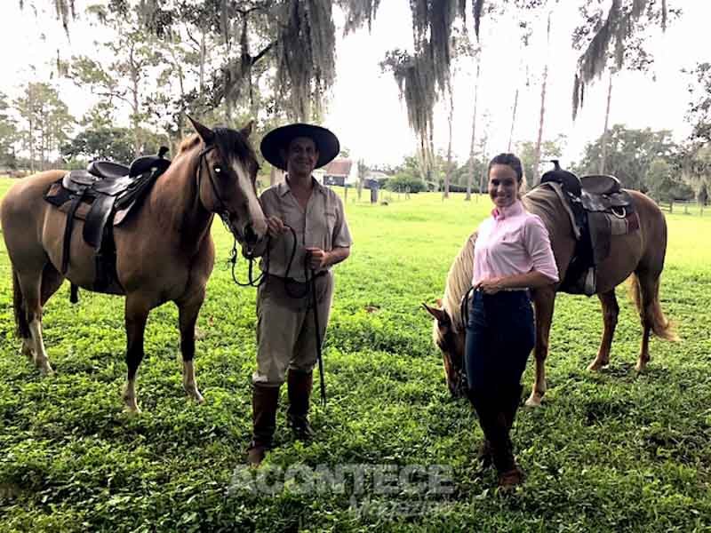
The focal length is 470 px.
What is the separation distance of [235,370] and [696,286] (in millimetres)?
7468

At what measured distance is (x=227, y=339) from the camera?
4.26 metres

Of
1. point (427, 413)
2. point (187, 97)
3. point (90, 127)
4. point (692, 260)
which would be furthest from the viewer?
point (90, 127)

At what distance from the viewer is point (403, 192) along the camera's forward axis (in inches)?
1394

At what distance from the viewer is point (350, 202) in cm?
2533

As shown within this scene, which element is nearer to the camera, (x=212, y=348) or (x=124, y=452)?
(x=124, y=452)

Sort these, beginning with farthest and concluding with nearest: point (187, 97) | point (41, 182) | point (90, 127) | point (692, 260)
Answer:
point (90, 127) > point (692, 260) > point (187, 97) > point (41, 182)

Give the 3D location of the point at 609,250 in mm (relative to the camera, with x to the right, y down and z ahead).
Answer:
(1960, -120, 3658)

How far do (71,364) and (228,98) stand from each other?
2.40 m

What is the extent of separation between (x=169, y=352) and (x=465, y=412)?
2.41 metres

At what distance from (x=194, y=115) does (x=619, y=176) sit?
3828cm

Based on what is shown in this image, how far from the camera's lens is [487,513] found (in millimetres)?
2057

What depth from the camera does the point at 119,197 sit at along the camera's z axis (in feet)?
9.87

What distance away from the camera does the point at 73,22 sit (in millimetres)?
2973

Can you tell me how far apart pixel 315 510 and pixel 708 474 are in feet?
6.72

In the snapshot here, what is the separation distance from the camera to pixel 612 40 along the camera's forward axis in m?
3.67

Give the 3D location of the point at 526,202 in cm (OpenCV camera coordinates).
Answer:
(120, -45, 333)

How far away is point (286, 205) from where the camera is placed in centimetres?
233

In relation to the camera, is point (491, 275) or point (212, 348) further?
point (212, 348)

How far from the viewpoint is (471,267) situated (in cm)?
270

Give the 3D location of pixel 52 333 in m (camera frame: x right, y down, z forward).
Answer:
(-2.72, 0.60, 4.25)

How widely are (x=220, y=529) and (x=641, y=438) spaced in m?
2.41

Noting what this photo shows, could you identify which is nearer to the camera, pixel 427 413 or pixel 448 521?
pixel 448 521
